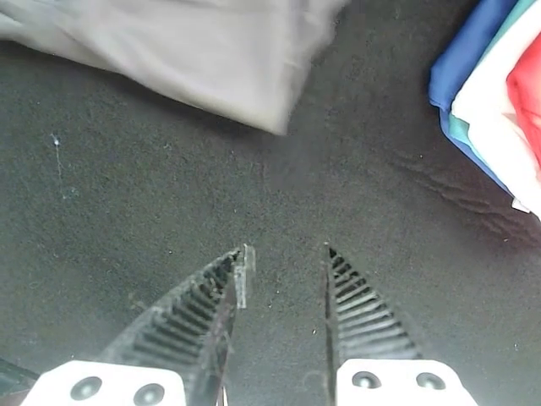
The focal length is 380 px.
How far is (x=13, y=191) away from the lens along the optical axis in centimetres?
24.7

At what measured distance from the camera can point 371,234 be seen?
0.910 feet

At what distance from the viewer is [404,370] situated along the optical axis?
7.7cm

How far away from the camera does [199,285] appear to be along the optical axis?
11.2cm

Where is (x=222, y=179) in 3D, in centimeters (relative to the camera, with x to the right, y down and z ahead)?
(-4.1, -1.6, 26.0)

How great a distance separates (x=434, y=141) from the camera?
0.272 meters

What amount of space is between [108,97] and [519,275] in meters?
0.322

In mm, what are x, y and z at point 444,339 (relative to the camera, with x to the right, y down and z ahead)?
(125, 105, 296)

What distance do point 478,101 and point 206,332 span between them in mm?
216

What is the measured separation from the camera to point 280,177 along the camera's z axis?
26.4 centimetres

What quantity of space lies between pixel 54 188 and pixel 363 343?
0.237 m

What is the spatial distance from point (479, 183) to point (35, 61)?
12.18 inches

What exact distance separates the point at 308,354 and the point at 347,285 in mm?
199

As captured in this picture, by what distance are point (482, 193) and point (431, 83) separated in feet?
0.294

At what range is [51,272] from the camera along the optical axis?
258 mm

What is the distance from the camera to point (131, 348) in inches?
3.38

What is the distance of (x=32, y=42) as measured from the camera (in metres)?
0.227

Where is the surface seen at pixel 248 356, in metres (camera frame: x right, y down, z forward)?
(-0.025, 0.113, 0.282)
